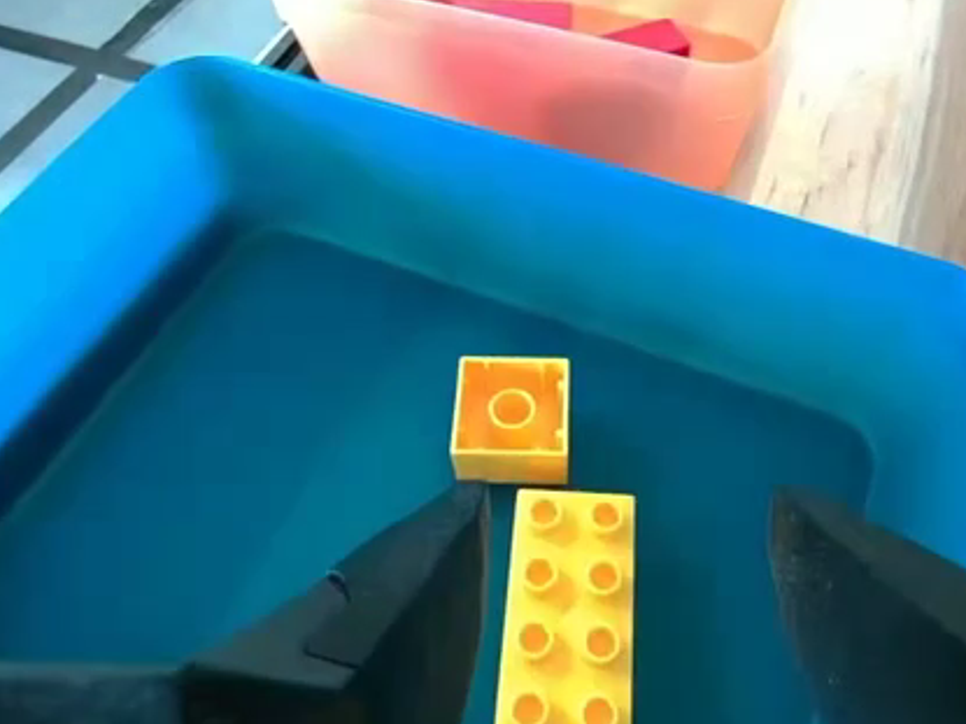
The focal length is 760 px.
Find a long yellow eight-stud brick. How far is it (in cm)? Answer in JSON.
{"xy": [569, 620], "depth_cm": 18.4}
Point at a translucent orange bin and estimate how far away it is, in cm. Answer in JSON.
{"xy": [520, 68], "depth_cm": 25.1}
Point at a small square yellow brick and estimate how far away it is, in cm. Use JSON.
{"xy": [513, 417], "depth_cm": 21.7}
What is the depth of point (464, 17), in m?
0.242
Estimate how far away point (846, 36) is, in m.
0.339
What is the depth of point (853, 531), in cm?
8.8
